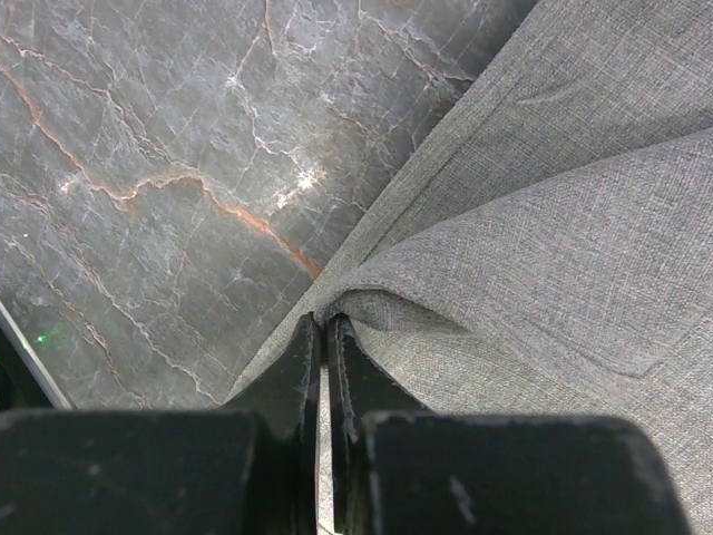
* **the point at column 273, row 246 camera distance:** 197 millimetres
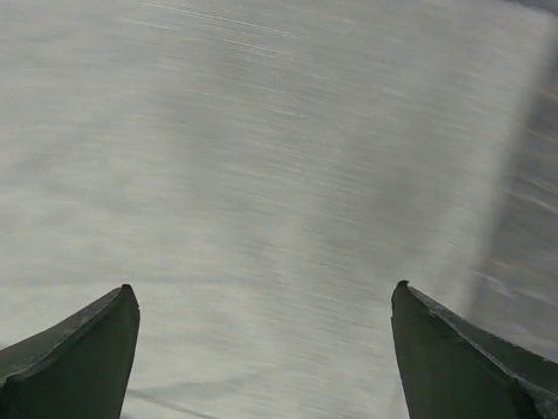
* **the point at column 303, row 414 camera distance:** 270 millimetres
